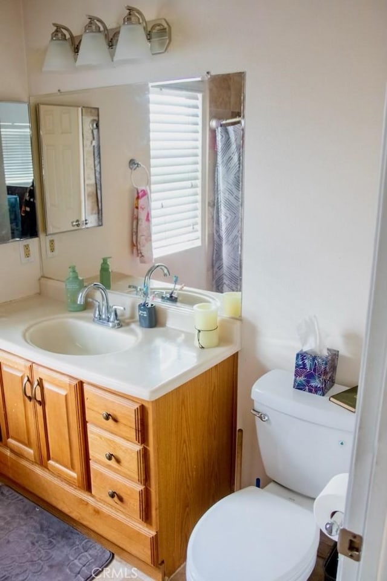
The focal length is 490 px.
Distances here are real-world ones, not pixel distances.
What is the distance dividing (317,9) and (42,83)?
1.41m

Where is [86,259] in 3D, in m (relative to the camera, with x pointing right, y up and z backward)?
(-0.53, 0.16, -2.46)

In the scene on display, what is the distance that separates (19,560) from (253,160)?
1.76 meters

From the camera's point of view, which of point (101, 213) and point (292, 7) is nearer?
point (292, 7)

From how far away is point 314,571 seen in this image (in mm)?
1832

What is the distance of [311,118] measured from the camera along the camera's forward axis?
63.8 inches

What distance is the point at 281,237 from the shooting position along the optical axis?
1781mm

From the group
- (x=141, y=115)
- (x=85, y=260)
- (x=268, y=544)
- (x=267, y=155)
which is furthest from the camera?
(x=85, y=260)

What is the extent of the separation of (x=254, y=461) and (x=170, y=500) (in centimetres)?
44

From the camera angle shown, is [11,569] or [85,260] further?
[85,260]

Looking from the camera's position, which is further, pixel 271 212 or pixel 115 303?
pixel 115 303

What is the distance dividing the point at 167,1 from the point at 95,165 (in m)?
0.77

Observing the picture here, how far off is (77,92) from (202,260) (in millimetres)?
1006

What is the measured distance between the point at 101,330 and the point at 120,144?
83 cm

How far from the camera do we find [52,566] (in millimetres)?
1873

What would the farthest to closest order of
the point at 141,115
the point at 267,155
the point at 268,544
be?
the point at 141,115 > the point at 267,155 > the point at 268,544

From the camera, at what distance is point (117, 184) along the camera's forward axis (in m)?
2.24

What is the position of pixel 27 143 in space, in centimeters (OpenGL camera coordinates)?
(-83, 73, -245)

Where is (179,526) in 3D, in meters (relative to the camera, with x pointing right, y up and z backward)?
(-0.05, -0.88, -1.84)

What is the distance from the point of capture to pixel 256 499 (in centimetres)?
166

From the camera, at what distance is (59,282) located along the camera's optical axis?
8.48 feet

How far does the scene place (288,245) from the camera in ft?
5.82

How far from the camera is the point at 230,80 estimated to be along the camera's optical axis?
1763mm
